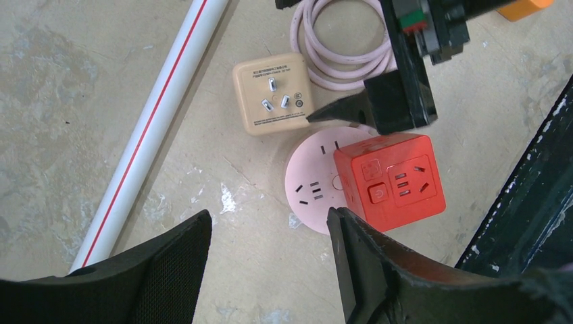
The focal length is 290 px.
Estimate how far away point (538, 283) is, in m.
0.036
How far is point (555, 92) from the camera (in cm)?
29.0
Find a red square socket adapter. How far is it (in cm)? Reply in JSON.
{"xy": [386, 165], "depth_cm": 20.2}
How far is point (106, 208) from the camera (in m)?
0.253
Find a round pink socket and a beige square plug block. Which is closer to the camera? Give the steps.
Round pink socket: pixel (313, 187), depth: about 26.1 cm
Beige square plug block: pixel (271, 80), depth: about 21.4 cm
Depths: 21.4 < 26.1
Closer: beige square plug block
